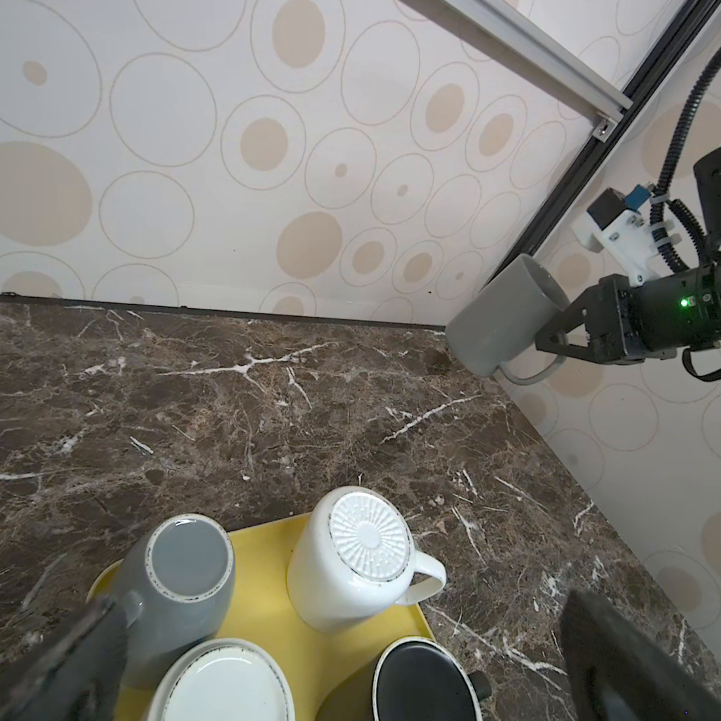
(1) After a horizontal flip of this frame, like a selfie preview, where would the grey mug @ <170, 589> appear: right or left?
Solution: right
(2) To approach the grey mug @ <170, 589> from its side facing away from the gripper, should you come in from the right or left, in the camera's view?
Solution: left
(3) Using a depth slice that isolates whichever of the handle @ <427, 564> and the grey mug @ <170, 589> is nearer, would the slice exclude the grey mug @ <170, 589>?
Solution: no
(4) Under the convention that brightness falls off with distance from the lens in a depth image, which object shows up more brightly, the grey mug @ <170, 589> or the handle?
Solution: the grey mug
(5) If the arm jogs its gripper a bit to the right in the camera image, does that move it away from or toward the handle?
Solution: toward
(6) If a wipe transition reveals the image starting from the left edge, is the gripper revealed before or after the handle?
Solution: before
